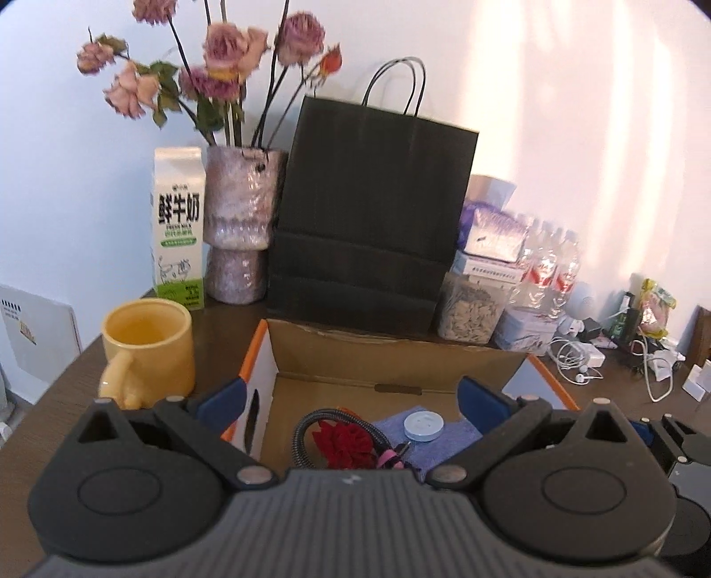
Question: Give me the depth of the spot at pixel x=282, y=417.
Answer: 30.8 centimeters

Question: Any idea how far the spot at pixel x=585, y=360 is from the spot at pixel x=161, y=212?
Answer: 74.3 centimeters

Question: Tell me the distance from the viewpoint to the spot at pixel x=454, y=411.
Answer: 36.2 centimeters

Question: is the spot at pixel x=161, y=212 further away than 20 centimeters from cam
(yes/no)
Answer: yes

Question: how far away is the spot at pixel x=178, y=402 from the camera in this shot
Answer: 9.3 centimeters

